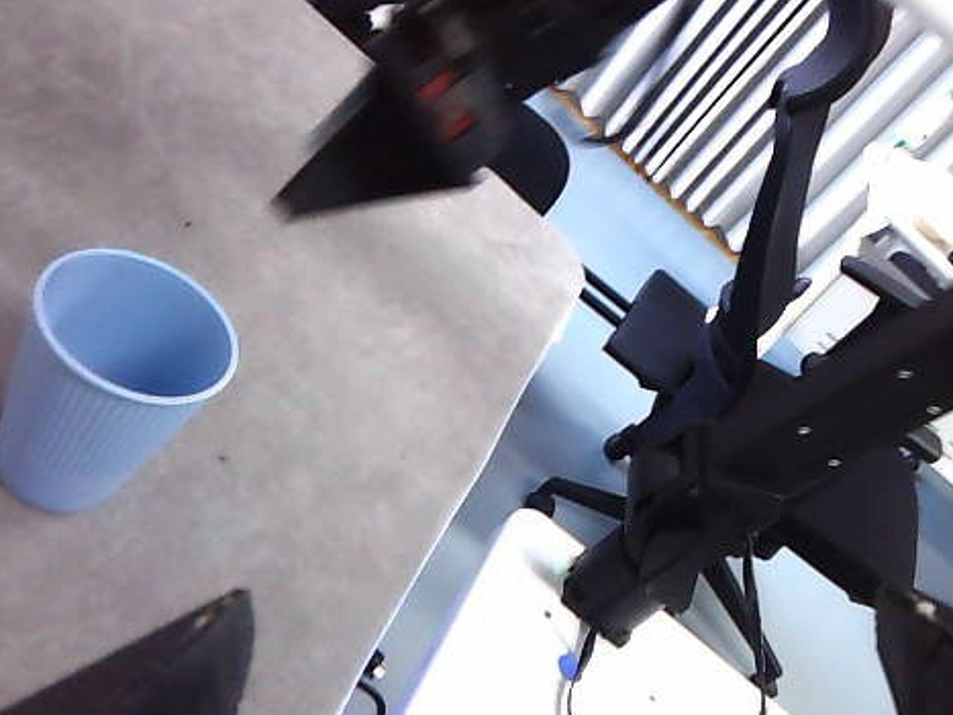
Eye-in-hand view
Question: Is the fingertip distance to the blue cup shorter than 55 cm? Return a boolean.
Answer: true

